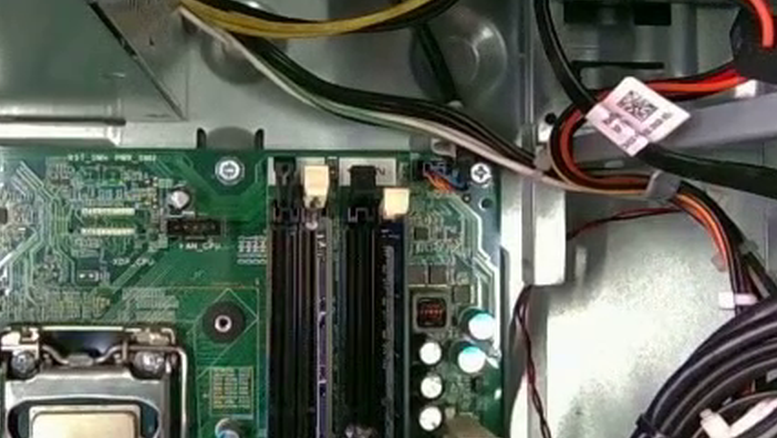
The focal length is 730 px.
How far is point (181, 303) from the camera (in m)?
0.207
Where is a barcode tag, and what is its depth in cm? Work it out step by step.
Position in the image: (635, 115)
Edges: (608, 95), (663, 137)
Apparent size = √((663 - 608)² + (137 - 95)²) = 69 px
Physical size ≈ 1.3 cm
Distance from the camera = focal length · physical size / apparent size = 730 · 1.3 / 69 = 13.8 cm
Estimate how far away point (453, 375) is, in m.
0.203
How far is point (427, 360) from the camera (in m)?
0.198
